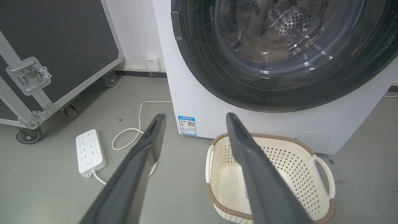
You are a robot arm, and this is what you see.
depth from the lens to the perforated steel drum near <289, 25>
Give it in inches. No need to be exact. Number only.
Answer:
14
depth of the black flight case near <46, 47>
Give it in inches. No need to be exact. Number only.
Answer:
25
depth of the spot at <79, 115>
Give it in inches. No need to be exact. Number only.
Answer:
36
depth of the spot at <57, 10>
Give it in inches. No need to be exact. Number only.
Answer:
26
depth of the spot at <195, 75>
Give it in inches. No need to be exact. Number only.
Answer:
17
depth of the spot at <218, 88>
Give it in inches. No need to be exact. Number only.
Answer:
17
